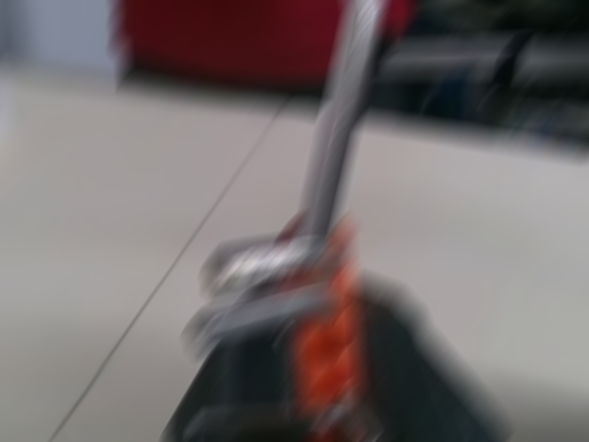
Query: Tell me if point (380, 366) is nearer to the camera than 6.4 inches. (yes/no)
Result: yes
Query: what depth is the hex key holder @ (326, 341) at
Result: roughly 2.9 inches
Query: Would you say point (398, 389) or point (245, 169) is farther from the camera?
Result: point (245, 169)
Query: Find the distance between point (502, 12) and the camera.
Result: roughly 4.4 inches
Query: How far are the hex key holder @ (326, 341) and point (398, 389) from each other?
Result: roughly 0.5 inches
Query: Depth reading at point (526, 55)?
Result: roughly 5.1 inches
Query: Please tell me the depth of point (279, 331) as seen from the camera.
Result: roughly 2.8 inches
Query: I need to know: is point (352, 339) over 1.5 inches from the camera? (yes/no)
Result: yes
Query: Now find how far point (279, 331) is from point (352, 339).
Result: roughly 0.4 inches
